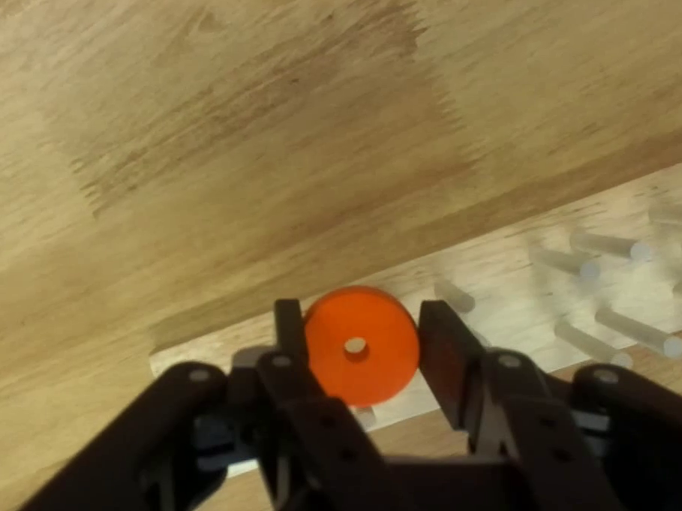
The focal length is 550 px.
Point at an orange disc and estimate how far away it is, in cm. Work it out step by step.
Position in the image: (359, 323)
Opposite edges: (354, 286), (371, 405)
Apparent size = √((371 - 354)² + (405 - 286)²) = 120 px
True size ≈ 3.6 cm
Distance from the camera = focal length · true size / apparent size = 550 · 3.6 / 120 = 16.5 cm
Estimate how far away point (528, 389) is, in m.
0.114
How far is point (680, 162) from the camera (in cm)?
19.2
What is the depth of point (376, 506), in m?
0.075
